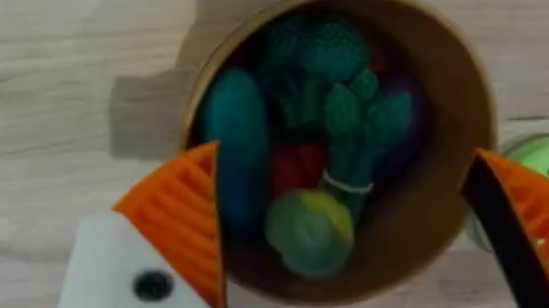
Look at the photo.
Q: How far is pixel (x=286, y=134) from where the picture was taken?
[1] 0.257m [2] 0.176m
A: 1
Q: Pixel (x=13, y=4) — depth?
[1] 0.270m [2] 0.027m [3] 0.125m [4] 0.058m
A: 1
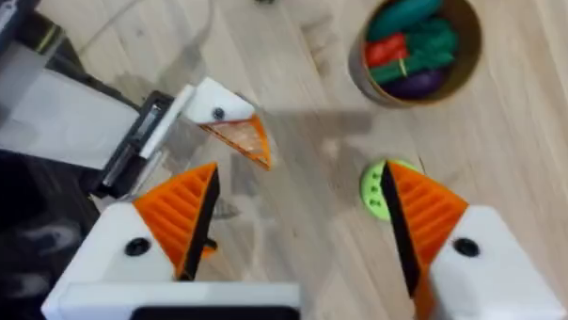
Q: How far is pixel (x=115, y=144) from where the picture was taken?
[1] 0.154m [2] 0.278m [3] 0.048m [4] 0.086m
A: 2
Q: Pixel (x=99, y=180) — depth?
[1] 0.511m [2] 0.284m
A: 2
